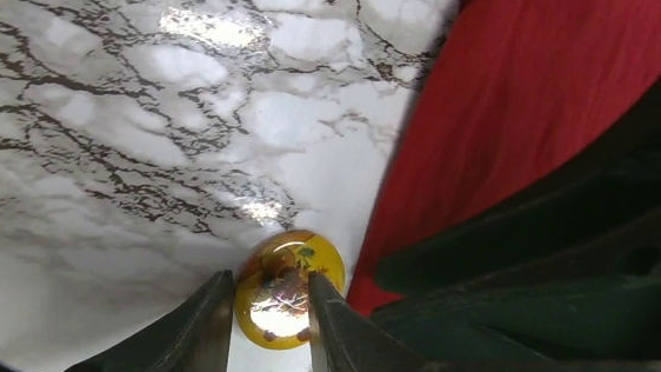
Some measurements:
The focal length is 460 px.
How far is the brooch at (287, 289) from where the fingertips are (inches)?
Roughly 0.4 in
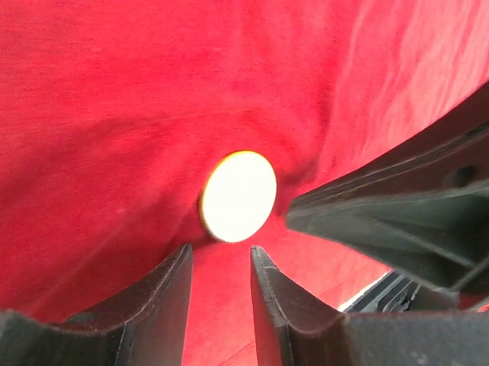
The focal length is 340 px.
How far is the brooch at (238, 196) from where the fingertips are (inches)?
Roughly 1.1 in
